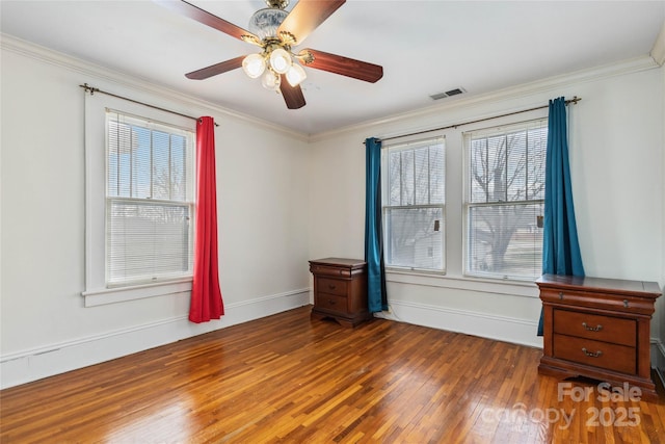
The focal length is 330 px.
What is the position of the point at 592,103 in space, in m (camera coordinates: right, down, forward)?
(2.42, -1.10, 3.08)

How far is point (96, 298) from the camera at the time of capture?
9.88 feet

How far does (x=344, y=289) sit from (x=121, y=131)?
9.65 ft

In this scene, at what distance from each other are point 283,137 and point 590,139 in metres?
3.63

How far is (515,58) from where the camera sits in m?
2.86

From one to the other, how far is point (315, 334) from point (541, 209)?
9.01 ft

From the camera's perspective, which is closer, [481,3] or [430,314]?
[481,3]

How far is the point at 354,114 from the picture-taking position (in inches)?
169

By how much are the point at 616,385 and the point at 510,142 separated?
2323 millimetres

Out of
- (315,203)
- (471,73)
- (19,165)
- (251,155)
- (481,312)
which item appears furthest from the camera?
(315,203)

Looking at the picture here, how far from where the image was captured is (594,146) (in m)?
3.07

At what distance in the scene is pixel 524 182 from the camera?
344 cm

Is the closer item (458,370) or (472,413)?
(472,413)

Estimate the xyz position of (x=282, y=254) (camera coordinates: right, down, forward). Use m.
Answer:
(-0.74, 0.47, 4.83)

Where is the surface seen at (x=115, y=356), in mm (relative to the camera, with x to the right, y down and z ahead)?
(-2035, 1259, 3111)

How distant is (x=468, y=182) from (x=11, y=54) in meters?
4.32

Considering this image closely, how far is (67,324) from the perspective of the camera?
112 inches

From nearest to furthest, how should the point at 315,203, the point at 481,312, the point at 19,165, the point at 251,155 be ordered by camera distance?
the point at 19,165 < the point at 481,312 < the point at 251,155 < the point at 315,203

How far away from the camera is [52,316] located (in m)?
2.77

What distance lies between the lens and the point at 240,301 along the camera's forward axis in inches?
167

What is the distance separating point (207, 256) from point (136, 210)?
83 centimetres

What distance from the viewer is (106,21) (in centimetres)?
232

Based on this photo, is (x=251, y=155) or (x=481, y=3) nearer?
(x=481, y=3)
